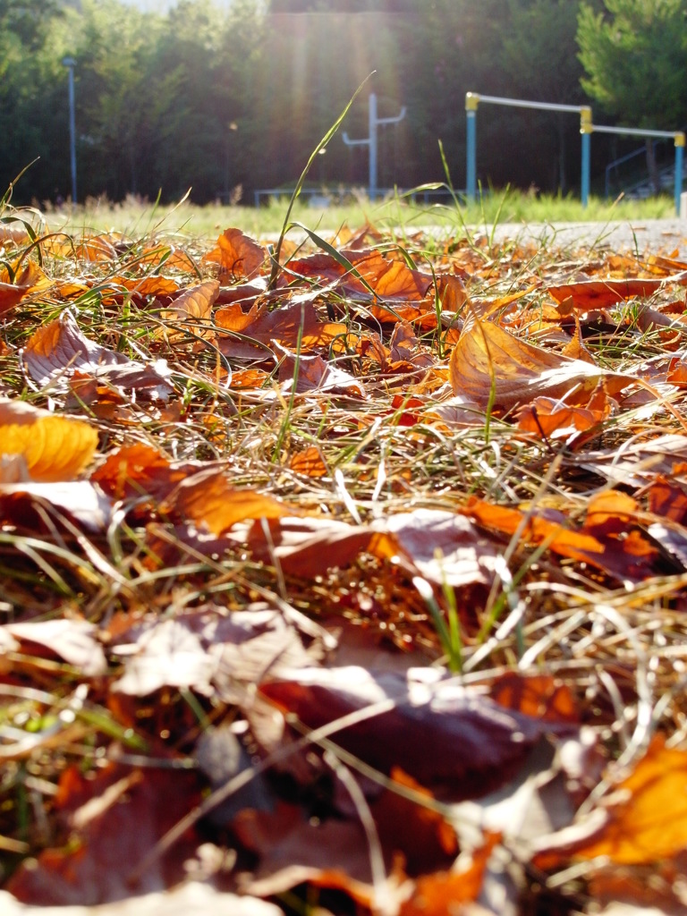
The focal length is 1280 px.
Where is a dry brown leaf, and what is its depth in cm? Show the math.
Pixel: (417, 724)
Endpoints: (263, 685), (573, 729)
Apparent size = sqrt((573 - 263)^2 + (729 - 685)^2) = 313 px
True size: about 9.9 cm
Distance from the camera = focal length * true size / apparent size = 1280 * 9.9 / 313 = 40.5 cm
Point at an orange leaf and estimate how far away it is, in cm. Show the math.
Pixel: (574, 543)
Endpoints: (464, 508), (660, 569)
Apparent size = sqrt((660 - 464)^2 + (569 - 508)^2) = 205 px
True size: about 7.7 cm
Distance from the camera = focal length * true size / apparent size = 1280 * 7.7 / 205 = 48.1 cm
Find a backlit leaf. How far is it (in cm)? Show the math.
Pixel: (89, 359)
Endpoints: (29, 343), (169, 383)
Apparent size = sqrt((169 - 29)^2 + (383 - 343)^2) = 146 px
True size: about 7.1 cm
Distance from the camera = focal length * true size / apparent size = 1280 * 7.1 / 146 = 62.2 cm
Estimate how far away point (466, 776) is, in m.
0.399
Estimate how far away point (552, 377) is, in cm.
59.5
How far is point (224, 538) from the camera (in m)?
0.478
